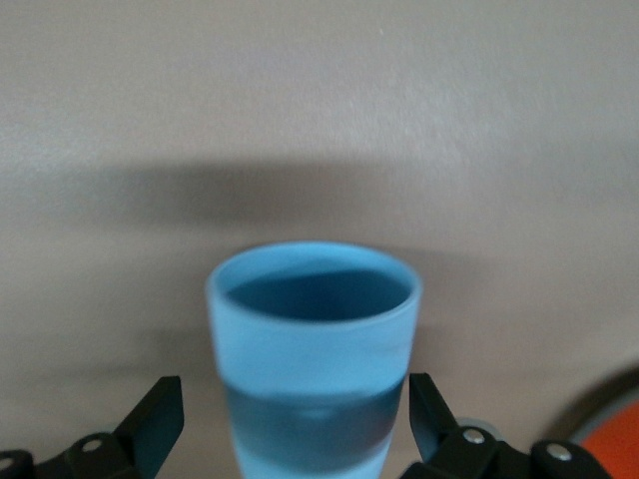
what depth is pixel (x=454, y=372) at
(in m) approximately 0.178 m
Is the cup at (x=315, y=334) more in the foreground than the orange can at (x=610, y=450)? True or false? true
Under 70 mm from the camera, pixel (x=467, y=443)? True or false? false
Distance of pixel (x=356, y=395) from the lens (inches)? approximately 4.9 in
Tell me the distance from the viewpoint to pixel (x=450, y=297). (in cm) approximately 17.0 cm
